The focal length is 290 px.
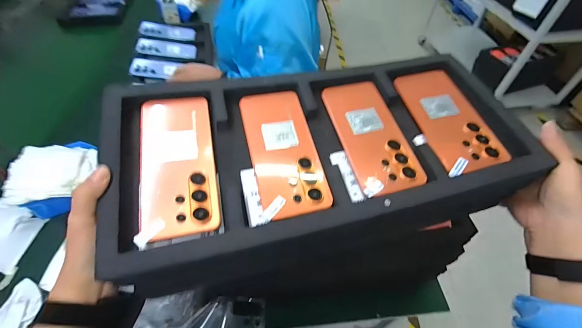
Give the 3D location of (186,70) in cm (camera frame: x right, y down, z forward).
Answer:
(-28.9, -26.0, 80.8)

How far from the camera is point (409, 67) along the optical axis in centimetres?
42.0

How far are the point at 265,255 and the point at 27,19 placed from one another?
1270mm

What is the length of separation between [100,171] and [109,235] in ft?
0.215

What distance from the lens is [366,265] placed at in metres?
0.643

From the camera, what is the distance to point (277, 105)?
1.251 ft

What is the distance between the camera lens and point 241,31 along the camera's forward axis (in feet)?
2.127

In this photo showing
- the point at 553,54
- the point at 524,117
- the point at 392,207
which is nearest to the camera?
the point at 392,207

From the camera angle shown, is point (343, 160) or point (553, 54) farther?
point (553, 54)

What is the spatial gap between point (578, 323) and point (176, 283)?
1.410 ft

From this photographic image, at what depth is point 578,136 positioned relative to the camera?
1.862 metres

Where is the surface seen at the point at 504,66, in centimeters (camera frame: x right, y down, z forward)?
(126.1, -57.3, 171.7)

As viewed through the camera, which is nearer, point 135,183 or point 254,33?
point 135,183

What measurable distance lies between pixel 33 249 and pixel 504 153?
0.764 metres

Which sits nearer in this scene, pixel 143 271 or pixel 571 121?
pixel 143 271

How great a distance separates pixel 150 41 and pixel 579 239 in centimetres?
108.8

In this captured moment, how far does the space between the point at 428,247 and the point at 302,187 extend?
1.377 feet

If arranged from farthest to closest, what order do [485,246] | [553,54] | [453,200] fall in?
1. [553,54]
2. [485,246]
3. [453,200]

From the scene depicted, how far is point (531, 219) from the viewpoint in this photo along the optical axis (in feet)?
1.126

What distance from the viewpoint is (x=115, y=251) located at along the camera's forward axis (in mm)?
269

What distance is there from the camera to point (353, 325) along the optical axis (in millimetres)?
1084

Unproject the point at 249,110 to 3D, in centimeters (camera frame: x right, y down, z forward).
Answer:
(-5.4, -6.8, 37.3)

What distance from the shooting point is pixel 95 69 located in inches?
38.52
